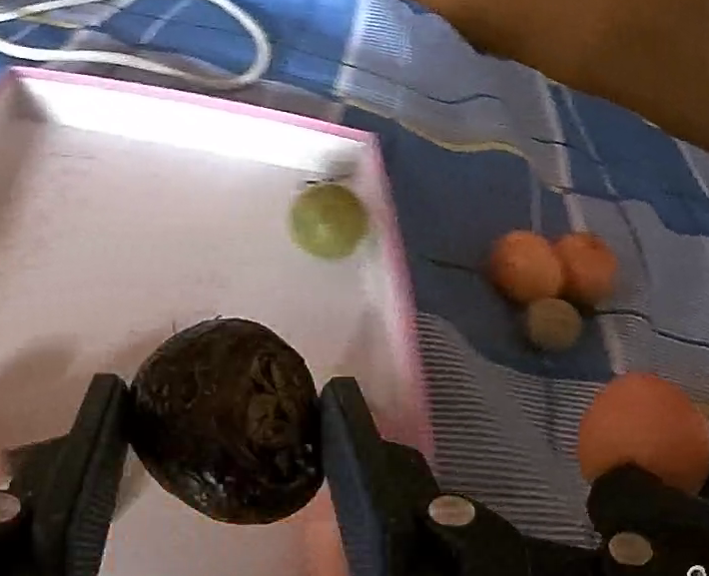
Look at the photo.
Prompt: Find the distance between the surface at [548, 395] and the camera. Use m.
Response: 0.269 metres

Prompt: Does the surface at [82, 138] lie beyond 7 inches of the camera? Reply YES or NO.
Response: YES

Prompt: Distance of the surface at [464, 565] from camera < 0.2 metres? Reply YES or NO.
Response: YES

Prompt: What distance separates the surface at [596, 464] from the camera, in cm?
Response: 14.6 centimetres

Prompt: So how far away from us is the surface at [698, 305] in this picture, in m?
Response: 0.357 metres

